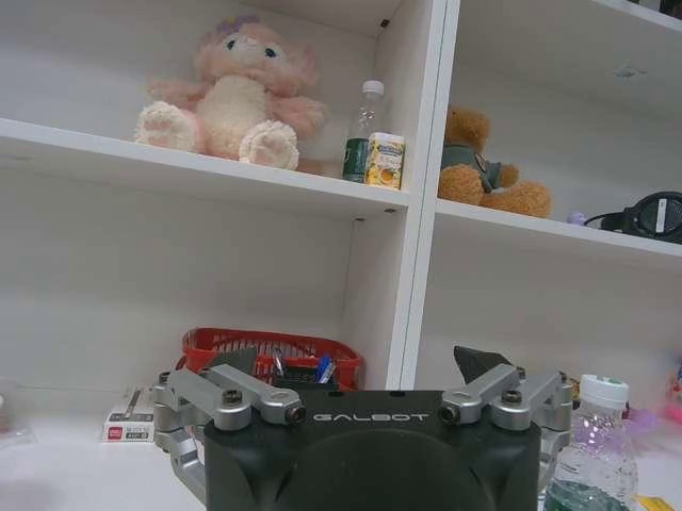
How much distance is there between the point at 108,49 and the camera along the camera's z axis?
0.66 m

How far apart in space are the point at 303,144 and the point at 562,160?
0.55 metres

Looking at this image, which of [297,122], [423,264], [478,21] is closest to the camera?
[423,264]

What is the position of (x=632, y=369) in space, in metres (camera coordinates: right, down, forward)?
(0.659, 0.247, 0.919)

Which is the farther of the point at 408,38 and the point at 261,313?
the point at 261,313

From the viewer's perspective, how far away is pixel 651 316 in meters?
0.93

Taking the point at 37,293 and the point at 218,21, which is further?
the point at 218,21

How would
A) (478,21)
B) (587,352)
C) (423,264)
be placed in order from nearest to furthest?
(423,264) → (478,21) → (587,352)

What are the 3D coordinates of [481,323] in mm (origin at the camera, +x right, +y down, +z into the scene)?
(289, 128, 827)

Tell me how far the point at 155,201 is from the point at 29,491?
42.4 cm

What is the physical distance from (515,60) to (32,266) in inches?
35.33

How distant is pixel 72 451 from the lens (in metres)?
0.46

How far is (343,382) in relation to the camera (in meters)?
0.58

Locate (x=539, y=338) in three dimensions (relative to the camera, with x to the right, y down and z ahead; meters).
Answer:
(0.423, 0.164, 0.861)

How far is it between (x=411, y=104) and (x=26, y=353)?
26.68 inches

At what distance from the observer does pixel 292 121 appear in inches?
23.71

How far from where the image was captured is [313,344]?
0.73 m

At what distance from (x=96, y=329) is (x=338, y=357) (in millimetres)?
387

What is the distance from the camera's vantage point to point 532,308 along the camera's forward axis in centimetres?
85.5

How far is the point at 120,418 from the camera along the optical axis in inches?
20.06

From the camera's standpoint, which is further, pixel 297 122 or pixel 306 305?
pixel 306 305

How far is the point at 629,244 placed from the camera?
0.62 metres

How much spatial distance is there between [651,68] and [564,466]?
0.77 m
